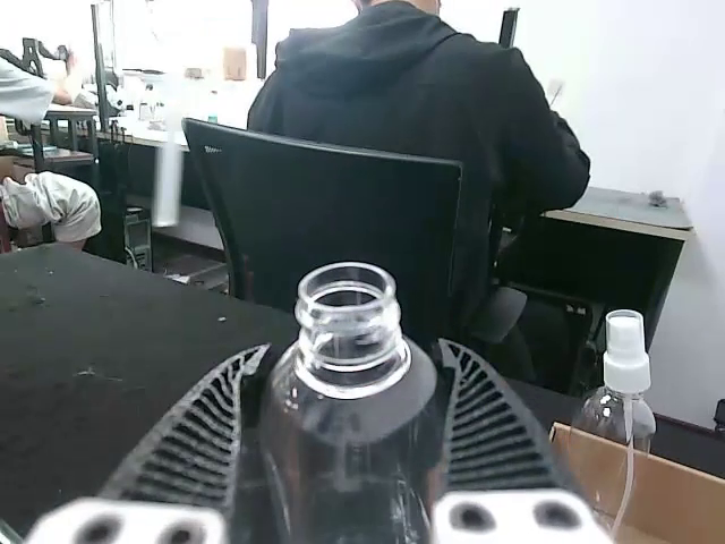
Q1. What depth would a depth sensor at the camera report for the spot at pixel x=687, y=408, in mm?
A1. Approximately 1511 millimetres.

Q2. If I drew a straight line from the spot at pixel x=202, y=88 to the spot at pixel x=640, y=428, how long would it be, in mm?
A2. Approximately 2283 millimetres.

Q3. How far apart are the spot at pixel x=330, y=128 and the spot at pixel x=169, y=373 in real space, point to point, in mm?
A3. Approximately 468 millimetres.

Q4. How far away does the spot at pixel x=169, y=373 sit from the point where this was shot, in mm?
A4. Approximately 455 millimetres.

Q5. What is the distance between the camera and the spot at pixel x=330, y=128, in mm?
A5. Approximately 785 millimetres.

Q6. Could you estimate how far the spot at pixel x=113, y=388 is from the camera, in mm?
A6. Approximately 431 millimetres.

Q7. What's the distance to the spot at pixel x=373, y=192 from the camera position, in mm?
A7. Approximately 703 millimetres.

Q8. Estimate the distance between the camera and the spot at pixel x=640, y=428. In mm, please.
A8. Approximately 303 millimetres.

